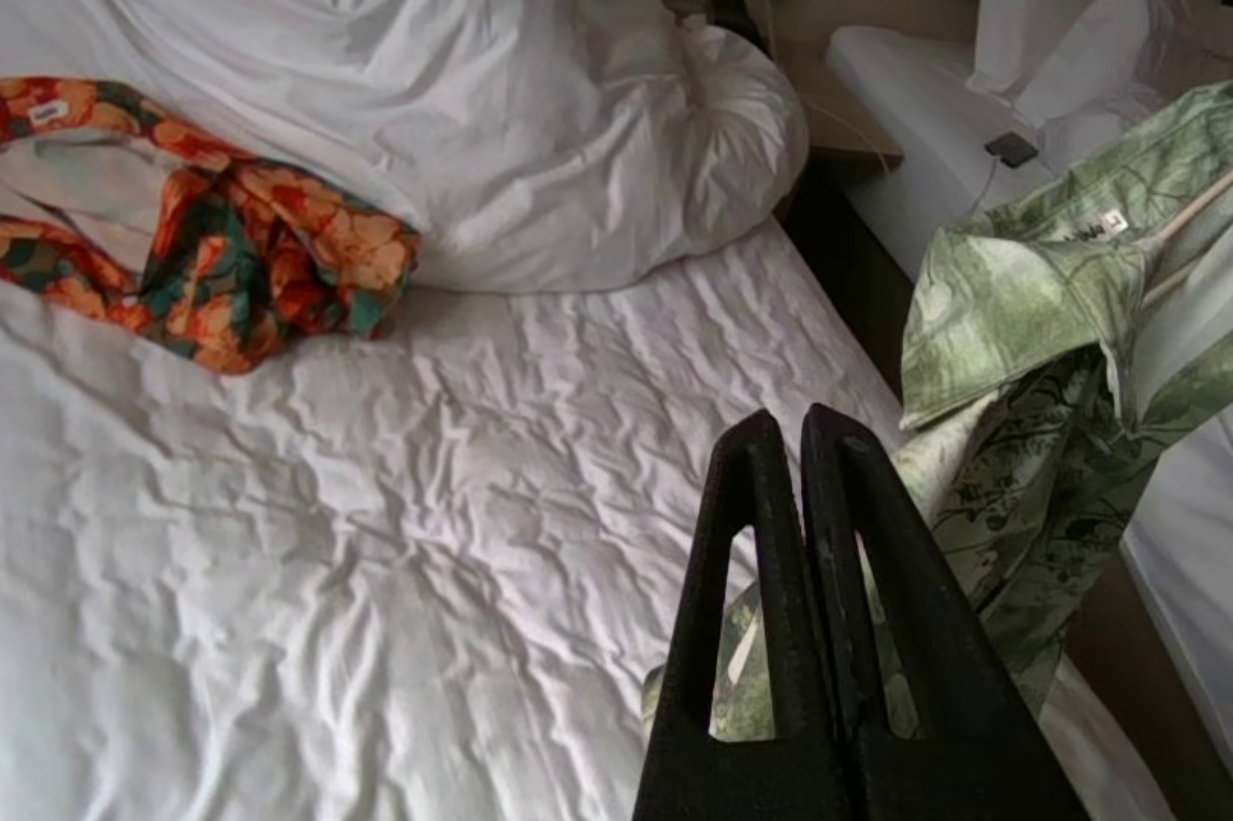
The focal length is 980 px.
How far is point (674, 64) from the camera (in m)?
1.206
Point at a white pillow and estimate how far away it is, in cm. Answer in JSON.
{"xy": [464, 66], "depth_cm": 99.1}
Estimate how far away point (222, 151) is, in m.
0.931
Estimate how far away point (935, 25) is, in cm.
231.8
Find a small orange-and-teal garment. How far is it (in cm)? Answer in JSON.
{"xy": [166, 233], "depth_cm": 87.1}
